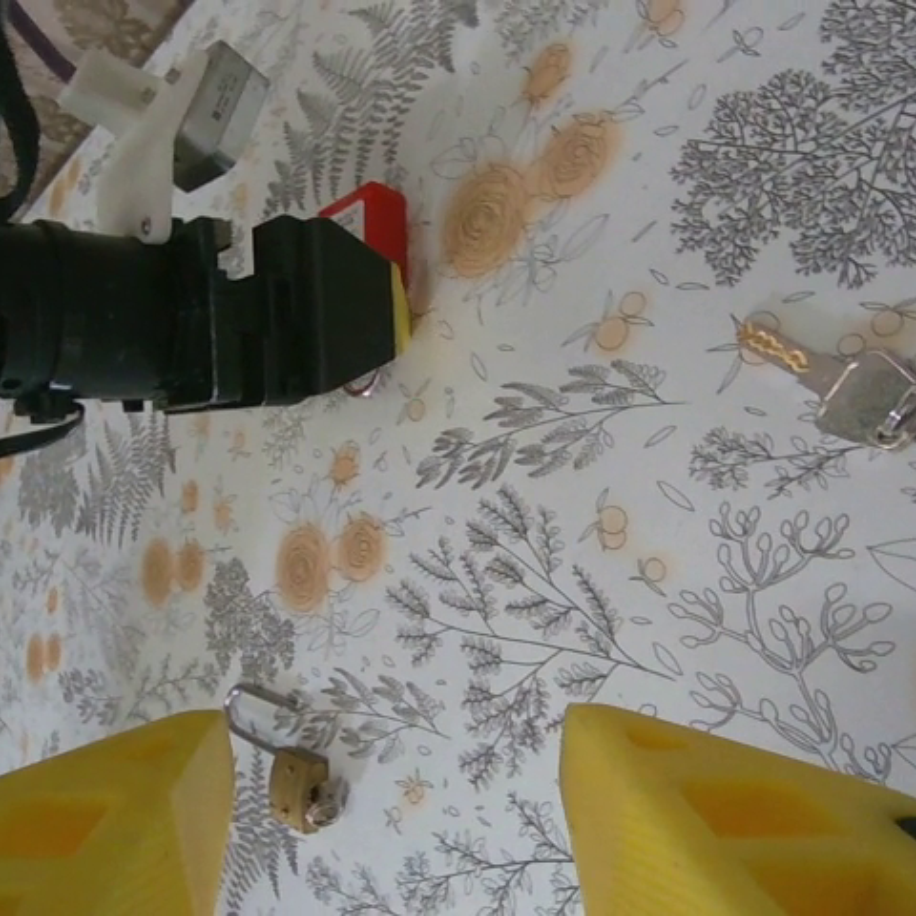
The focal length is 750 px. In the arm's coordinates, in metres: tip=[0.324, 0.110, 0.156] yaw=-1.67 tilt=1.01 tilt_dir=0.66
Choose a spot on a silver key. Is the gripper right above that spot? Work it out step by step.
Silver key: at (876, 399)
Spot straight below the gripper: (810, 675)
Error right in the picture ≈ 0.026 m
Error up in the picture ≈ 0.067 m
Picture right, in the arm's axes = (cos(yaw), sin(yaw)) = (cos(-1.67), sin(-1.67)) = (-0.099, -0.995)
Picture up, in the arm's axes = (-sin(yaw), cos(yaw)) = (0.995, -0.099)
Move = error right · picture right + error up · picture up = 0.026 · (-0.099, -0.995) + 0.067 · (0.995, -0.099) = (0.064, -0.033) m
Target = tip + move = (0.324, 0.110) + (0.064, -0.033) = (0.388, 0.077) m
Length of the move = √(0.064² + (-0.033)²) = 0.072 m
Lined up (within 0.02 m)? 0.072 ≥ 0.02, so no
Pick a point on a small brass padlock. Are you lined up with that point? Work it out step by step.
Small brass padlock: at (296, 787)
Spot straight below the gripper: (810, 675)
Error right in the picture ≈ -0.203 m
Error up in the picture ≈ -0.050 m
Picture right, in the arm's axes = (cos(yaw), sin(yaw)) = (cos(-1.67), sin(-1.67)) = (-0.099, -0.995)
Picture up, in the arm's axes = (-sin(yaw), cos(yaw)) = (0.995, -0.099)
Move = error right · picture right + error up · picture up = -0.203 · (-0.099, -0.995) + (-0.050) · (0.995, -0.099) = (-0.030, 0.207) m
Target = tip + move = (0.324, 0.110) + (-0.030, 0.207) = (0.294, 0.317) m
Length of the move = √((-0.030)² + 0.207²) = 0.209 m
Lined up (within 0.02 m)? 0.209 ≥ 0.02, so no
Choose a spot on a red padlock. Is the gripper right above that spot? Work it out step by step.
Red padlock: at (367, 212)
Spot straight below the gripper: (810, 675)
Error right in the picture ≈ -0.136 m
Error up in the picture ≈ 0.181 m
Picture right, in the arm's axes = (cos(yaw), sin(yaw)) = (cos(-1.67), sin(-1.67)) = (-0.099, -0.995)
Picture up, in the arm's axes = (-sin(yaw), cos(yaw)) = (0.995, -0.099)
Move = error right · picture right + error up · picture up = -0.136 · (-0.099, -0.995) + 0.181 · (0.995, -0.099) = (0.194, 0.117) m
Target = tip + move = (0.324, 0.110) + (0.194, 0.117) = (0.518, 0.227) m
Length of the move = √(0.194² + 0.117²) = 0.227 m
Lined up (within 0.02 m)? 0.227 ≥ 0.02, so no
